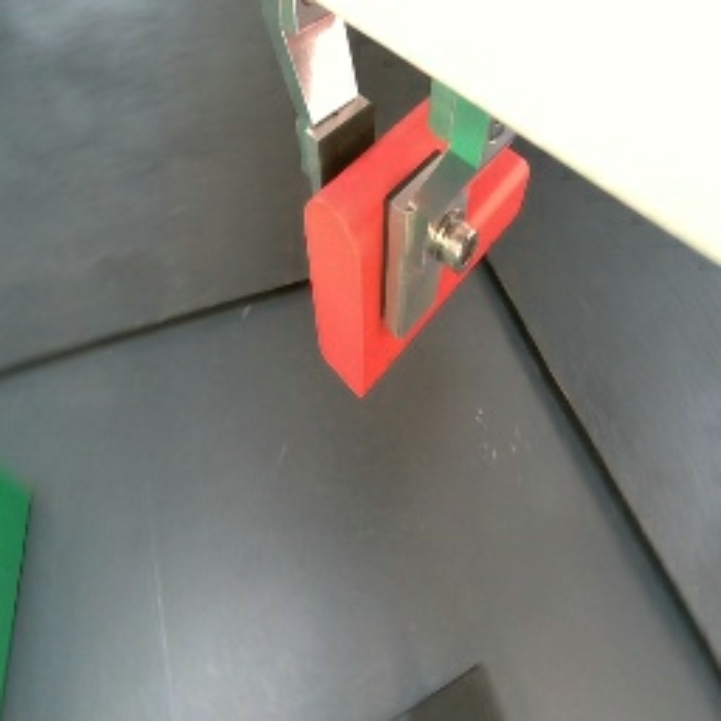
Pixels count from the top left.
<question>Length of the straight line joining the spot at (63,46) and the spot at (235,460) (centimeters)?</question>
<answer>20.2 centimeters</answer>
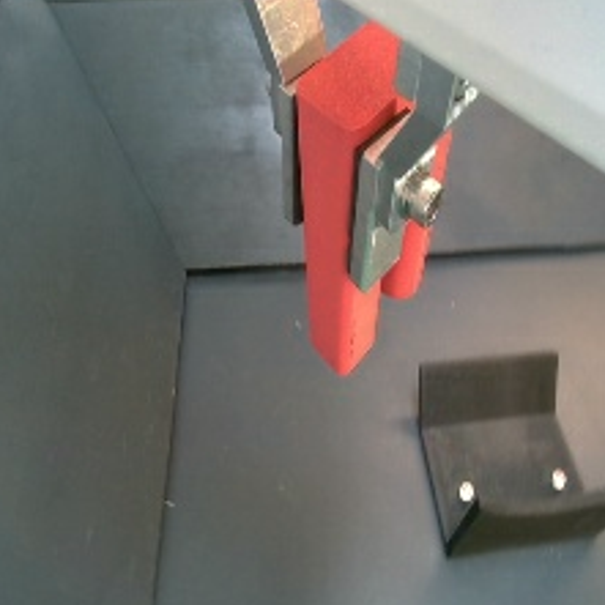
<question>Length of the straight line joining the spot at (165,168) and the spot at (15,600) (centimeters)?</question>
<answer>29.4 centimeters</answer>
